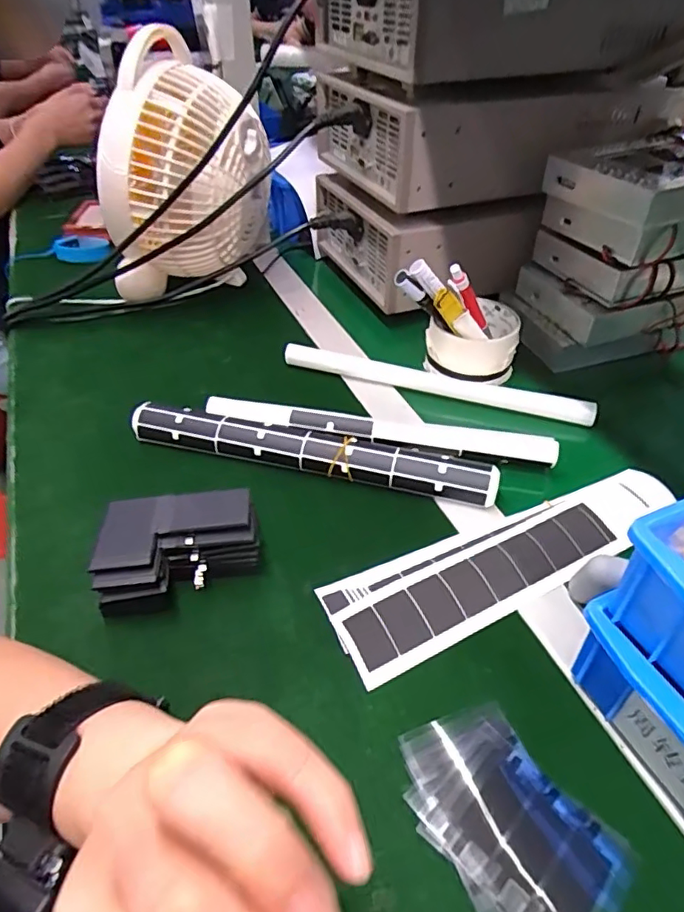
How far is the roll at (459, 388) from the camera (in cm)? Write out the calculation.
Opposite edges: (284, 352), (596, 416)
Actual size ≈ 29.4 cm
Apparent size = √((596 - 284)² + (416 - 352)²) = 318 px
Focal length ≈ 570 px
Depth = focal length · actual size / apparent size = 570 · 29.4 / 318 = 52.7 cm
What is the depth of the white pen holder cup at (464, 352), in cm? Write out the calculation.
Opposite edges: (425, 340), (519, 340)
Actual size ≈ 9.2 cm
Apparent size = 519 - 425 = 94 px
Depth = focal length · actual size / apparent size = 570 · 9.2 / 94 = 55.8 cm
